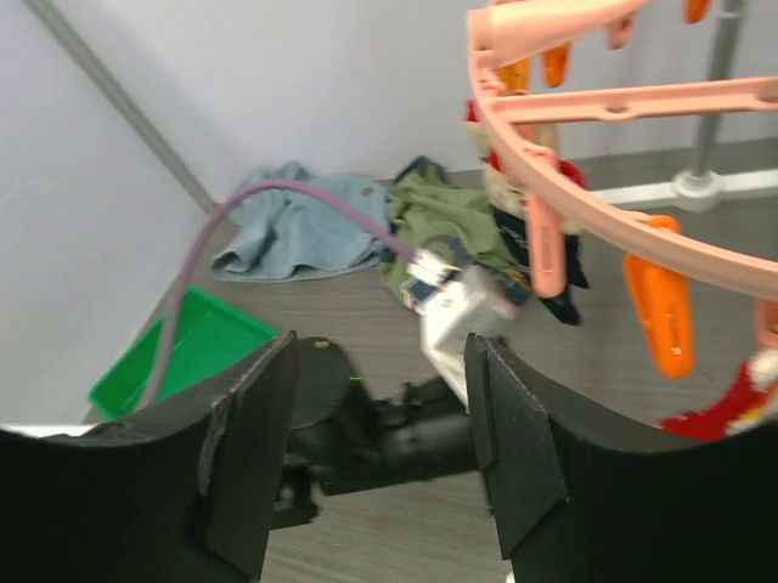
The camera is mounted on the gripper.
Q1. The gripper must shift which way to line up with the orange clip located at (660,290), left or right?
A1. right

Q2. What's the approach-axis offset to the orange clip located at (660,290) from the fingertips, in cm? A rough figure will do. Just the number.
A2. 5

